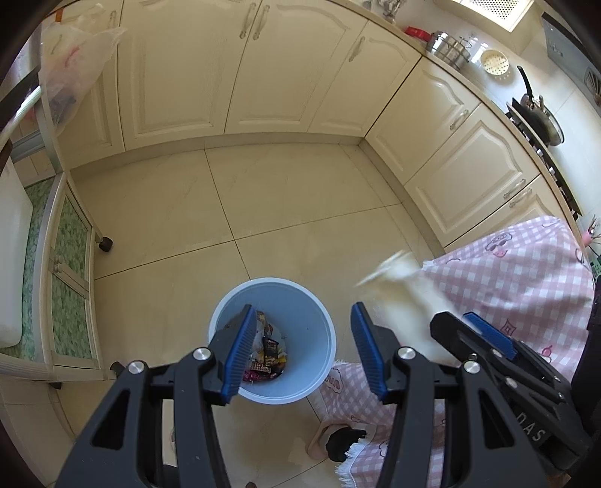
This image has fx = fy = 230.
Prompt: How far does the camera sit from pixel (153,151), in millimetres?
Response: ~738 millimetres.

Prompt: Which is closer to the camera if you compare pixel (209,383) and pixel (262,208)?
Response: Pixel (209,383).

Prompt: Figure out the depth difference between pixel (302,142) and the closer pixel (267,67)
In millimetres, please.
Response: ~490 millimetres.

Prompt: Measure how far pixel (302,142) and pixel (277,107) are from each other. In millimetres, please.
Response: ~306 millimetres.

